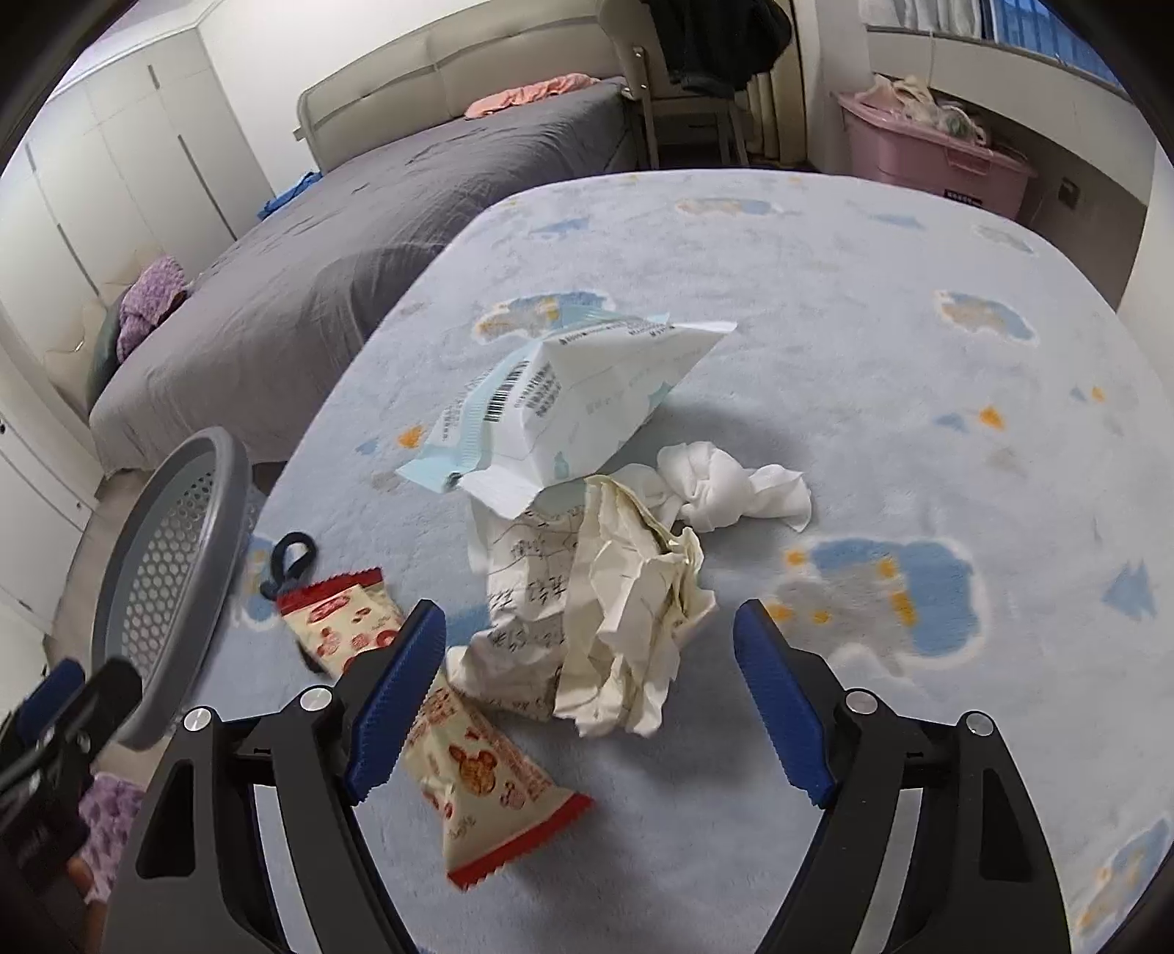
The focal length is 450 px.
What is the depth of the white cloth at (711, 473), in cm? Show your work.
True span ≈ 2.9 cm
Endpoints: (711, 443), (712, 529)
Span in pixels = sqrt((712 - 711)^2 + (529 - 443)^2) = 86 px
Distance from the camera = focal length * true span / span in pixels = 450 * 2.9 / 86 = 15.2 cm
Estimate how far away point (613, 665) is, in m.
0.10
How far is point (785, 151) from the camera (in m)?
1.39
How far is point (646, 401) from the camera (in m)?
0.15
